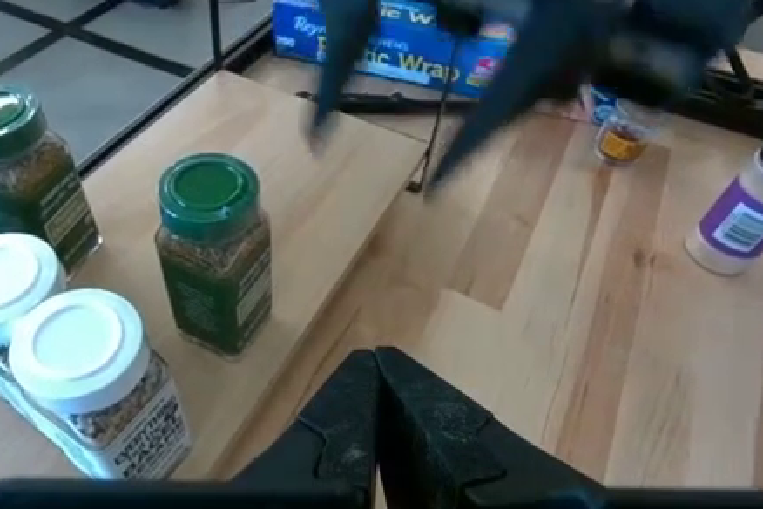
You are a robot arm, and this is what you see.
Would the green-lidded spice jar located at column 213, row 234 mostly fit inside a crop of the image's left half?
1) yes
2) no
1
If the green-lidded spice jar were slid straight up to the top edge of the photo, would it still be in the left half?
1) no
2) yes
2
